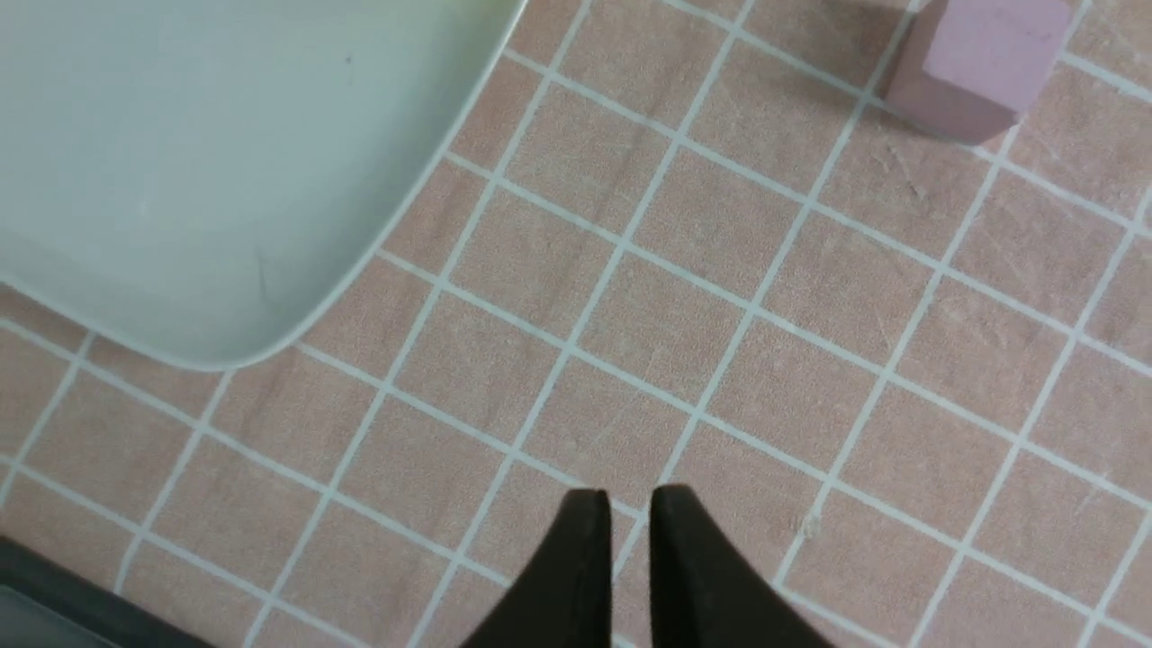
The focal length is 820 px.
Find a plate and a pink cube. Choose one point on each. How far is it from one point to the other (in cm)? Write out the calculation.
Plate: at (226, 127), depth: about 28.2 cm
Pink cube: at (977, 59), depth: about 23.7 cm
Gap across the image: about 23.7 cm
Depth gap = 28.2 - 23.7 = 4.5 cm
Distance = sqrt(gap across the image^2 + depth gap^2) = sqrt(23.7^2 + 4.5^2) = 24.1 cm
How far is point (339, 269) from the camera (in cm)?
27.0
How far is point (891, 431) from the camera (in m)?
0.27
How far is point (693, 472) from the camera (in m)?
0.28
